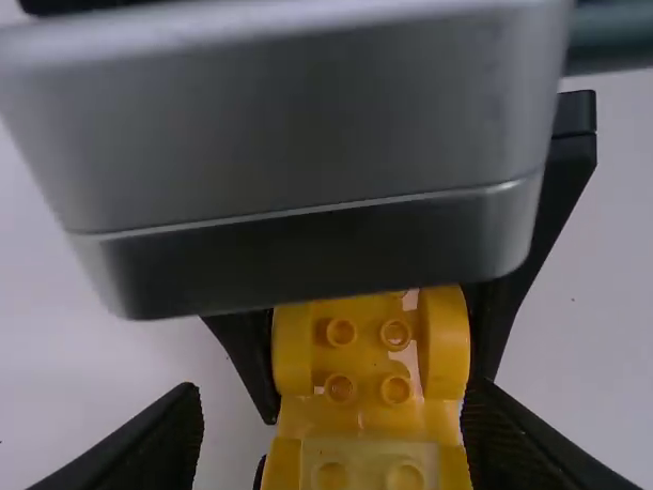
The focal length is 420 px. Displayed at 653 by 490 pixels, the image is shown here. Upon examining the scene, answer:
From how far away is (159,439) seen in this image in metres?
0.072

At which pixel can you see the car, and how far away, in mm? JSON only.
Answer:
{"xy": [366, 415], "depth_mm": 112}

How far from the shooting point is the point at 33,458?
140 millimetres

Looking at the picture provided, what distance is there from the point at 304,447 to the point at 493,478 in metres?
0.046

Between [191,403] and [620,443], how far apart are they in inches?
5.27

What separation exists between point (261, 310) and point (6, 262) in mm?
122

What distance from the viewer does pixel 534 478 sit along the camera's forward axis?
0.062 meters

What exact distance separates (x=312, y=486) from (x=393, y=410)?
0.029 meters

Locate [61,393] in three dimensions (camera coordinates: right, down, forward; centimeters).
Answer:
(-9.4, 5.3, 14.7)

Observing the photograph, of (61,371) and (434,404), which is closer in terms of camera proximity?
(434,404)

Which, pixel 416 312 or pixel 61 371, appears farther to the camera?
pixel 61 371

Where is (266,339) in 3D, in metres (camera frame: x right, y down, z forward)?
(-0.017, 0.027, 0.120)

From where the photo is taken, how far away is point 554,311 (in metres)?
0.148

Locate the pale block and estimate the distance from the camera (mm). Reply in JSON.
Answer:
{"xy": [370, 473], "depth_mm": 98}

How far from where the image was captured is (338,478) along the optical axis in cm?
9.9

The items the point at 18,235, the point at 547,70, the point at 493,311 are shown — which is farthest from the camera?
the point at 18,235

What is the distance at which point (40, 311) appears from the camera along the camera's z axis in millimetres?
159

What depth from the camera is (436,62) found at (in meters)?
0.030

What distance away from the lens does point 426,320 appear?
0.116m
